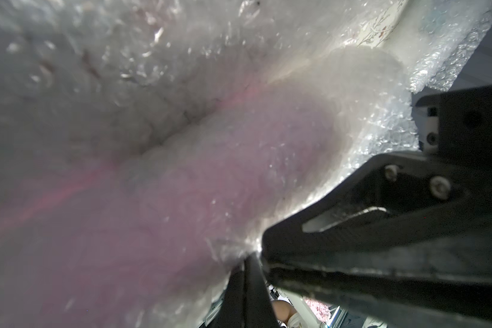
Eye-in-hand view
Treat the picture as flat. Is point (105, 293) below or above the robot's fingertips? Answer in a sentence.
In the picture, point (105, 293) is below the robot's fingertips.
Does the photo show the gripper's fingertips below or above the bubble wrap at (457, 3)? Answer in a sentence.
The gripper's fingertips appear below the bubble wrap at (457, 3) in the photo.
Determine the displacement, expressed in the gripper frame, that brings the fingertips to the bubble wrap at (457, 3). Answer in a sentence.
Along the gripper's own axes, the bubble wrap at (457, 3) is offset from the fingertips by 0.224 meters right, 0.119 meters up and 0.191 meters forward.
